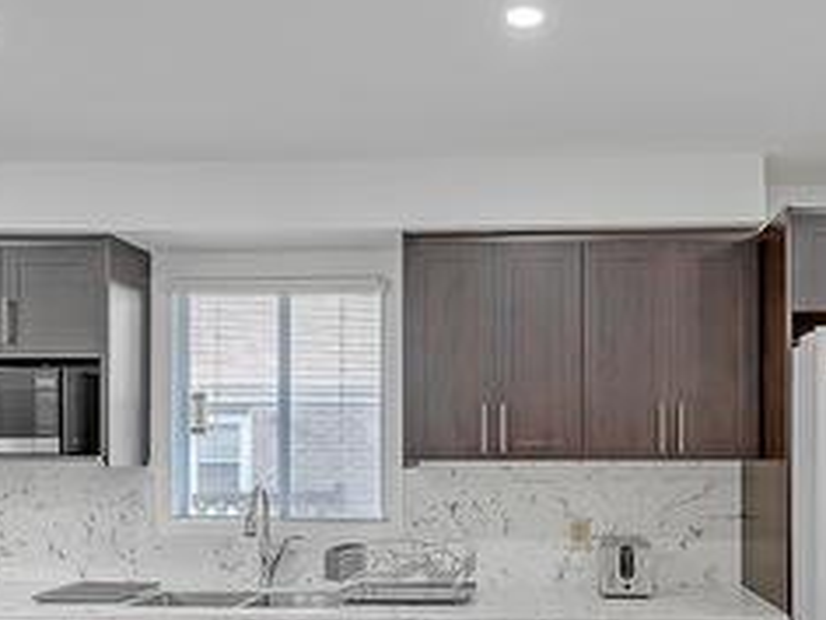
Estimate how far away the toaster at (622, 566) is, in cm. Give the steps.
Edges: (625, 534), (625, 598)
Actual size ≈ 23.8 cm
Apparent size = 598 − 534 = 64 px
Focal length ≈ 1010 px
Depth = focal length × actual size / apparent size = 1010 × 23.8 / 64 = 375.6 cm
